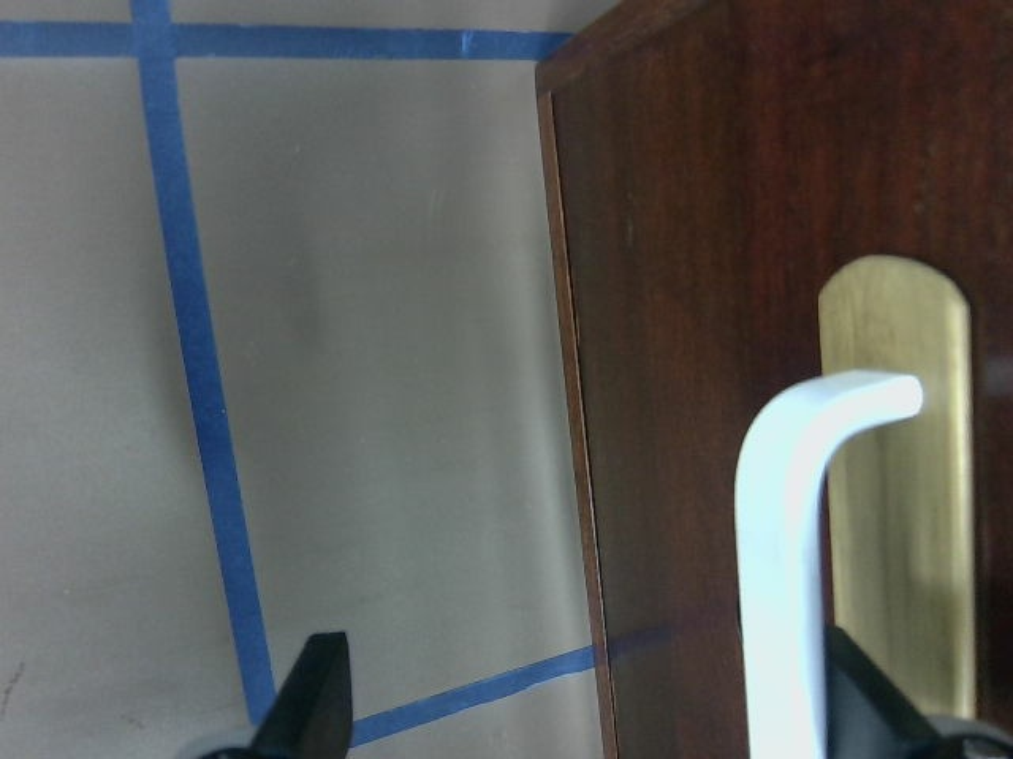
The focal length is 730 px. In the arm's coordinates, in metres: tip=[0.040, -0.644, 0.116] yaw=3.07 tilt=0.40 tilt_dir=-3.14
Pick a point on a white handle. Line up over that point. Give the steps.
White handle: at (800, 427)
Where the gripper would land: (424, 517)
Offset right in the image: about 0.023 m
Offset up in the image: about 0.052 m
Image right, in the arm's axes = (cos(yaw), sin(yaw)) = (cos(3.07), sin(3.07)) = (-0.997, 0.072)
Image up, in the arm's axes = (-sin(yaw), cos(yaw)) = (-0.072, -0.997)
Move = offset right * image right + offset up * image up = 0.023 * (-0.997, 0.072) + 0.052 * (-0.072, -0.997) = (-0.027, -0.050) m
Target = tip + move = (0.040, -0.644) + (-0.027, -0.050) = (0.013, -0.694) m
Length of the move = sqrt((-0.027)^2 + (-0.050)^2) = 0.057 m
Lined up already (within 0.02 m)? 0.057 >= 0.02, so no
